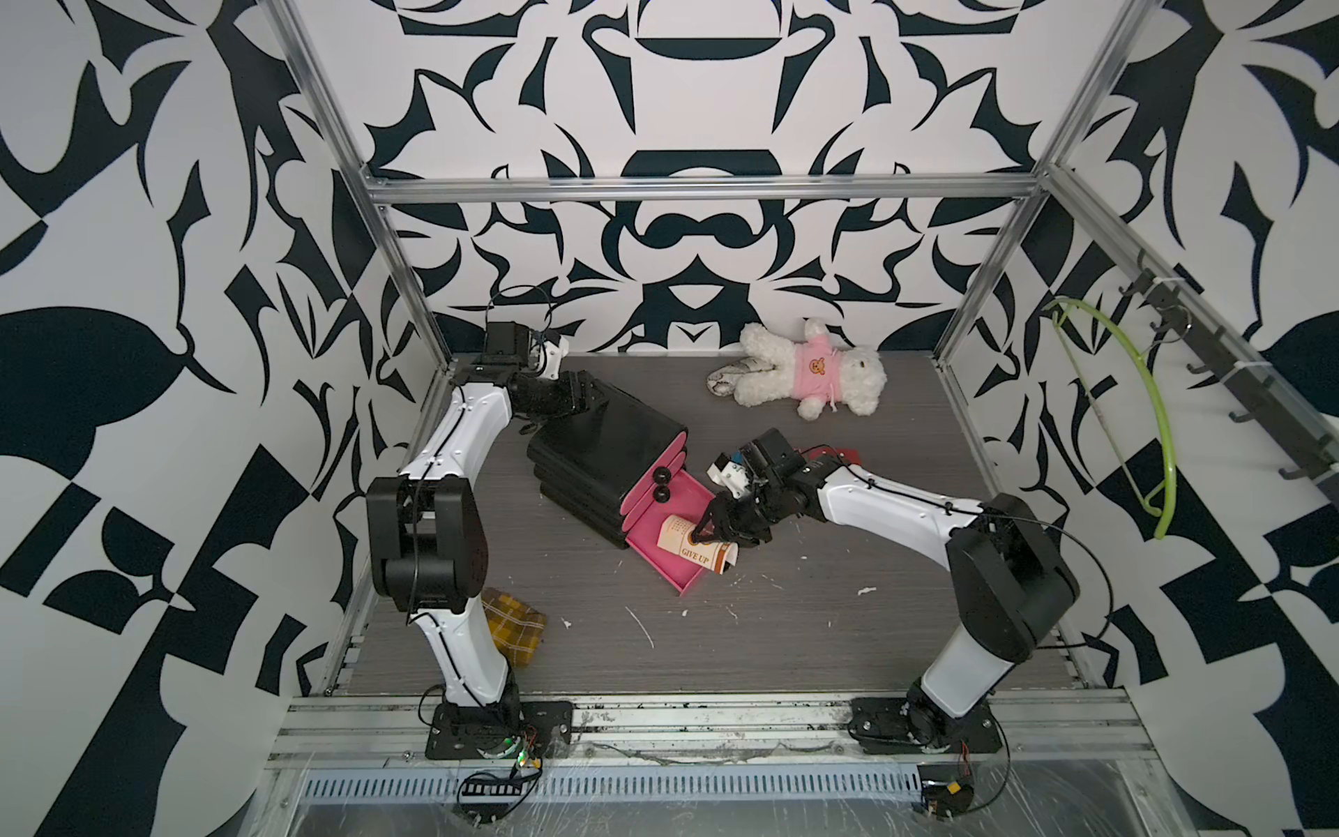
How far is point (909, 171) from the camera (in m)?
0.942
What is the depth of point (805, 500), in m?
0.665
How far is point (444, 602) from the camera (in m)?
0.515
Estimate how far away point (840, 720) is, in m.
0.769
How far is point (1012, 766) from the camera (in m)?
0.714
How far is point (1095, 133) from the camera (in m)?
0.840
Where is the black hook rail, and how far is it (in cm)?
(1270, 406), 55.8 cm
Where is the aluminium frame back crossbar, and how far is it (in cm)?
(489, 186), 94.5 cm
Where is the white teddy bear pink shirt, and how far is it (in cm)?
(813, 372), 108.8 cm
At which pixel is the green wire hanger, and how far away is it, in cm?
(1171, 501), 67.1 cm
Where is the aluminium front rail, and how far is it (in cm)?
(369, 728), 76.9 cm
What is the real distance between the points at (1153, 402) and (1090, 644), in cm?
42.7
